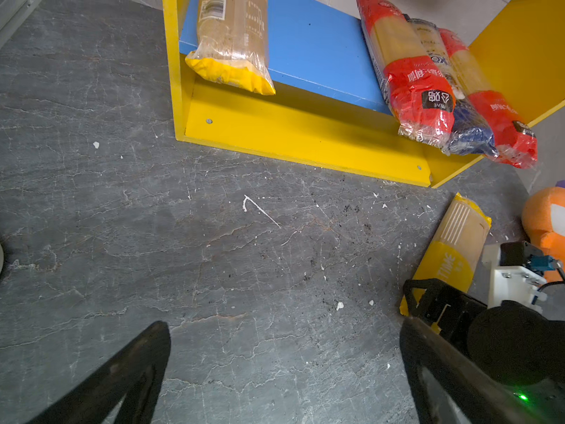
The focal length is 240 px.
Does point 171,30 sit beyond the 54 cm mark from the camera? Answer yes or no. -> no
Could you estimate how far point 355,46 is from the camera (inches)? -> 13.7 in
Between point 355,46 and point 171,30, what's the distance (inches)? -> 10.2 in
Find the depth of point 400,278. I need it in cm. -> 37.4 cm
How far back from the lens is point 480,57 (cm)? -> 41.6 cm
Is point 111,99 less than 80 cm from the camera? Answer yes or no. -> yes
